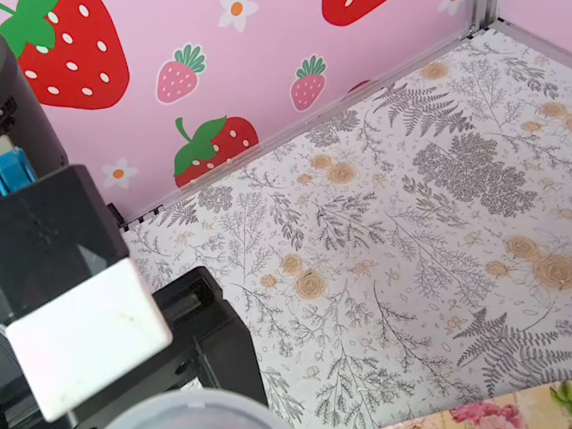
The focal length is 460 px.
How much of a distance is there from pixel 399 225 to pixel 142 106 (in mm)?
411

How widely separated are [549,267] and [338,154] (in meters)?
0.304

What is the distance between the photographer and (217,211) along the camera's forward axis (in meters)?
0.725

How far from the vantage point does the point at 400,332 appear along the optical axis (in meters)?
0.558

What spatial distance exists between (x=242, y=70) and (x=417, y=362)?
18.50 inches

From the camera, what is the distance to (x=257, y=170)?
0.758 metres

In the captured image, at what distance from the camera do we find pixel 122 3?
58.3cm

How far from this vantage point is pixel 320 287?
2.004 ft

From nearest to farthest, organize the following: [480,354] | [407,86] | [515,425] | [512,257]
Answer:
[515,425], [480,354], [512,257], [407,86]

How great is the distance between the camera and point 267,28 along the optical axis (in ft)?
2.344

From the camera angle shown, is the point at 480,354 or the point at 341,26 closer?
the point at 480,354

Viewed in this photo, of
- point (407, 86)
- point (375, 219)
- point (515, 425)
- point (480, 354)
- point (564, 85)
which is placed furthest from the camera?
point (407, 86)

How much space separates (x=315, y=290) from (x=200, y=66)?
0.361m

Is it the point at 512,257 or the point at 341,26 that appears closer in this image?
the point at 512,257

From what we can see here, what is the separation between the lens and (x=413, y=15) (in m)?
0.836

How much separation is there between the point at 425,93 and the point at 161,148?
435mm

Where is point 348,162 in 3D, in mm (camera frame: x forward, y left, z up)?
(730, -87, 74)

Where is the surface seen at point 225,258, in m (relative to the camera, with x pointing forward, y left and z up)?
(0.666, 0.093, -0.060)

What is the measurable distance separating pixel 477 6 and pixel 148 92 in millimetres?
586

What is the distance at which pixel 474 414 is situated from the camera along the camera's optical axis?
487 mm

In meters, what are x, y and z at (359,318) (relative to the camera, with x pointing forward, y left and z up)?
(0.576, -0.082, -0.116)

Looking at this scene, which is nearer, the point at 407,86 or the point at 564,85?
the point at 564,85

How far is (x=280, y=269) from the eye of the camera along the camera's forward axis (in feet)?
2.093
